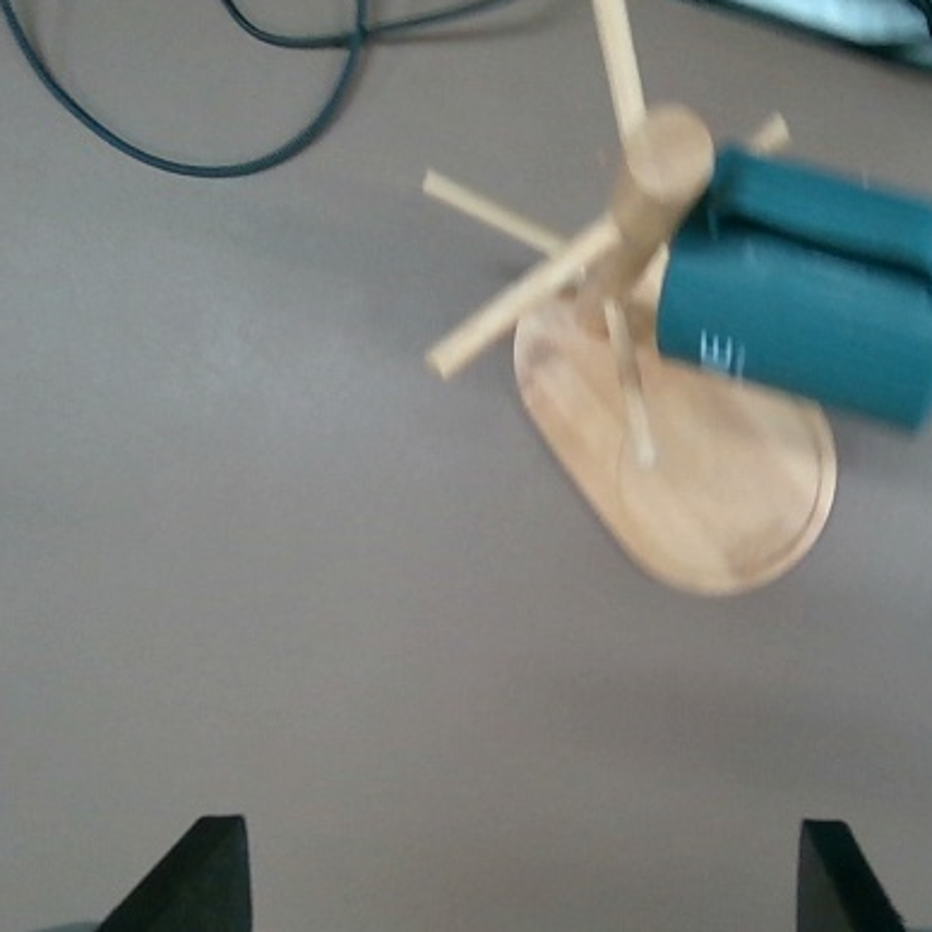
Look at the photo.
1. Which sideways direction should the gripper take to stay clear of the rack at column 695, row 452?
left
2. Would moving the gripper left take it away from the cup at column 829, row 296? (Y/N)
Y
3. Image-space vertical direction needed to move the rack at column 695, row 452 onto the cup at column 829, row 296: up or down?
up
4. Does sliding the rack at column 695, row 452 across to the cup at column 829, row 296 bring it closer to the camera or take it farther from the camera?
closer
